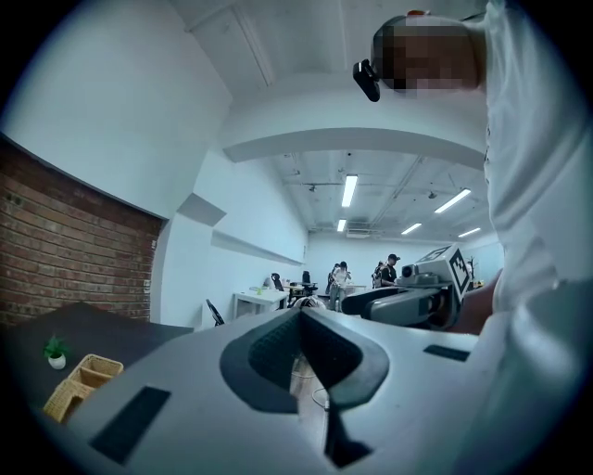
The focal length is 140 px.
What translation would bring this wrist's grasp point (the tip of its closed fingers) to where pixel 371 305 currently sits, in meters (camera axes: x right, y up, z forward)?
(0.065, -0.012, 0.009)

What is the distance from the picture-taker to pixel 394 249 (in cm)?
485.1

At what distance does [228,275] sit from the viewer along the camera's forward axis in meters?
1.701

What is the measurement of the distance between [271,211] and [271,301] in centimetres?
158.1

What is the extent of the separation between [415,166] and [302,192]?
261.0 cm

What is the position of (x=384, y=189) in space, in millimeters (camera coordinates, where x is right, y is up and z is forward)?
(2183, 1195, 3018)

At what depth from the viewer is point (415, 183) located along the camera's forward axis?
8.373 ft

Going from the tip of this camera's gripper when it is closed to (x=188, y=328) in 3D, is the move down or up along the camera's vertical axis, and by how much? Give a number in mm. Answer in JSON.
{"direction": "down", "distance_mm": 487}

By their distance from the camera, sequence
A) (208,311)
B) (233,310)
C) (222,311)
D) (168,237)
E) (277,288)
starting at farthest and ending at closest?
(277,288), (233,310), (222,311), (208,311), (168,237)

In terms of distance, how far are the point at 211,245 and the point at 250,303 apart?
1213 mm

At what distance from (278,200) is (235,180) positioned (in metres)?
1.355

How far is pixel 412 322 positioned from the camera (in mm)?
108

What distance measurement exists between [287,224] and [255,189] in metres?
1.517

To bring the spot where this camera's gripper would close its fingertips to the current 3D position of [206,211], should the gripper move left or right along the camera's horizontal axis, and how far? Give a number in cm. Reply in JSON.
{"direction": "left", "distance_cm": 75.5}

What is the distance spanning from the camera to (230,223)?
60.52 inches

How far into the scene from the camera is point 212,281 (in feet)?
4.728

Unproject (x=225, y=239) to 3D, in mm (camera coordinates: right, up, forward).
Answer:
(-886, -21, 1647)

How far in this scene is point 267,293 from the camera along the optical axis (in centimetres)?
210.0

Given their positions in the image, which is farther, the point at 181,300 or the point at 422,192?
the point at 422,192

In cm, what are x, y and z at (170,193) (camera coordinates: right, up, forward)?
(-94.7, 33.6, 81.3)

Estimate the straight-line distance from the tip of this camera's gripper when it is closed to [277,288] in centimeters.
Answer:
279.8

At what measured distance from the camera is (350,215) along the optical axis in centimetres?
456.1

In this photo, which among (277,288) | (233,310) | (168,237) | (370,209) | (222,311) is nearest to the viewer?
(168,237)

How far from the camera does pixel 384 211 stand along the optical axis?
12.908 feet

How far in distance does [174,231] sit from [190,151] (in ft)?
2.273

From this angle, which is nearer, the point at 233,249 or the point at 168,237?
the point at 168,237

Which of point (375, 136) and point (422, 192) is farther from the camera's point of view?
point (422, 192)
